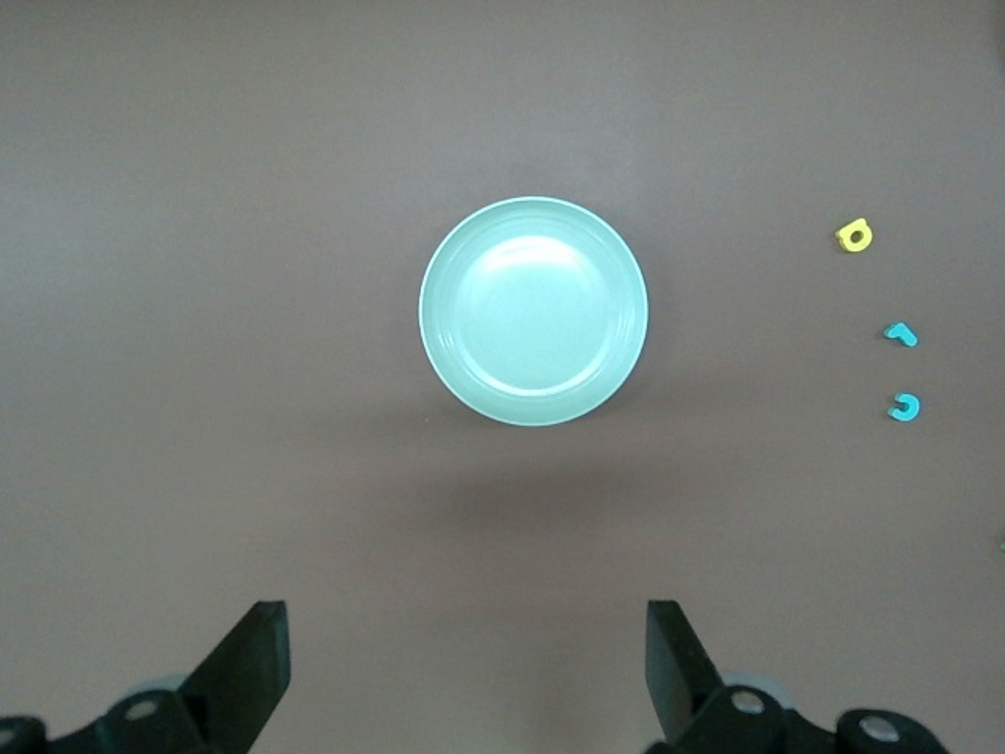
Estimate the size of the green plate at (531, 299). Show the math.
Physical span ≈ 19.7 cm
Edge pixels: (533, 197), (533, 424)
Span in pixels = 424 - 197 = 227 px
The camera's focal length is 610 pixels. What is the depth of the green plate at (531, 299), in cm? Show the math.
Depth = focal length * physical span / span in pixels = 610 * 19.7 / 227 = 52.9 cm
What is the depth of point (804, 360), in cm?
54.8
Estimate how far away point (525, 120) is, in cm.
52.5
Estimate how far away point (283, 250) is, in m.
0.553
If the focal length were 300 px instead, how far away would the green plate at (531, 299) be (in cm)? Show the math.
Depth = focal length * physical span / span in pixels = 300 * 19.7 / 227 = 26.0 cm
